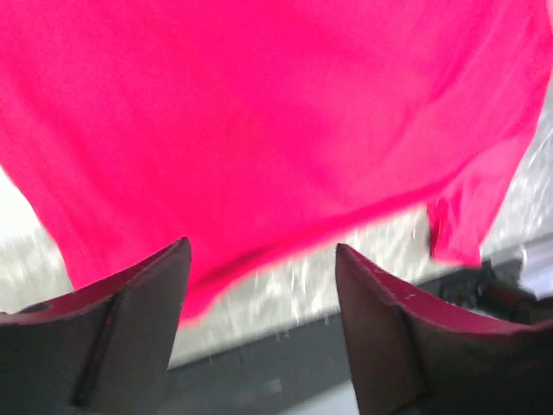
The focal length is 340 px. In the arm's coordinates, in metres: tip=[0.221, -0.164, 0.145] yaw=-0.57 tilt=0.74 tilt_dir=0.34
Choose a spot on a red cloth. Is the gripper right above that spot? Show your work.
Red cloth: at (252, 129)
Going straight down, the gripper lands at: (182, 183)
Gap right in the picture ≈ 0.059 m
Gap up in the picture ≈ 0.039 m
Picture right, in the arm's axes = (cos(yaw), sin(yaw)) = (cos(-0.57), sin(-0.57)) = (0.842, -0.540)
Picture up, in the arm's axes = (-sin(yaw), cos(yaw)) = (0.540, 0.842)
Move = gap right × picture right + gap up × picture up = 0.059 × (0.842, -0.540) + 0.039 × (0.540, 0.842) = (0.071, 0.001) m
New position = tip + move = (0.221, -0.164) + (0.071, 0.001) = (0.292, -0.163) m
Distance to move = √(0.071² + 0.001²) = 0.071 m
Lined up (within 0.02 m)? 0.071 ≥ 0.02, so no
